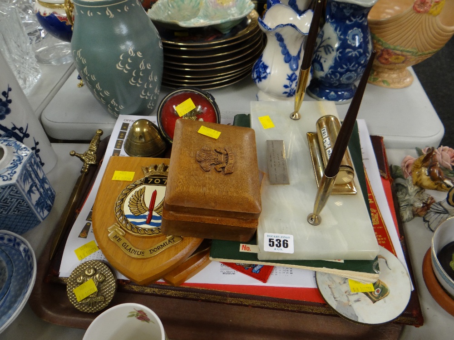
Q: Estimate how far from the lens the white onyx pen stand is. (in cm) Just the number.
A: 56.0
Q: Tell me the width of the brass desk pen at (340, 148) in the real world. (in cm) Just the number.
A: 1.3
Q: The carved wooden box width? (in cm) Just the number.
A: 11.7
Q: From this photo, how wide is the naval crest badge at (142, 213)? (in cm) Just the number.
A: 13.4
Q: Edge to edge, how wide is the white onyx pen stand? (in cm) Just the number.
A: 14.2
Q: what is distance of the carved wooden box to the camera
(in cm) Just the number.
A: 49.8
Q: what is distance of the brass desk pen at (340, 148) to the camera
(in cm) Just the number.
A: 42.3
